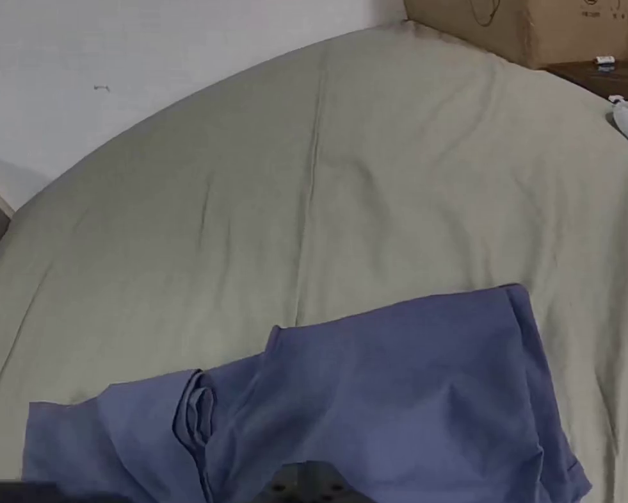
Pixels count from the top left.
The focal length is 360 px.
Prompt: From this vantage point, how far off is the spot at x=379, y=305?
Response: about 10.7 inches

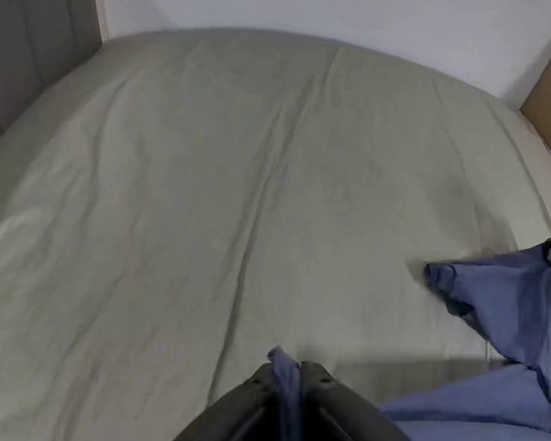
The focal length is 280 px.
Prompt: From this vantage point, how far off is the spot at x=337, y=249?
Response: about 10.3 inches

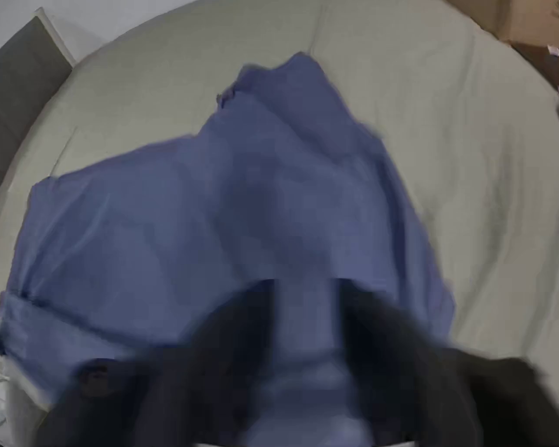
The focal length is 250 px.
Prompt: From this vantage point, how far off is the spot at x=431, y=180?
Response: about 7.7 inches

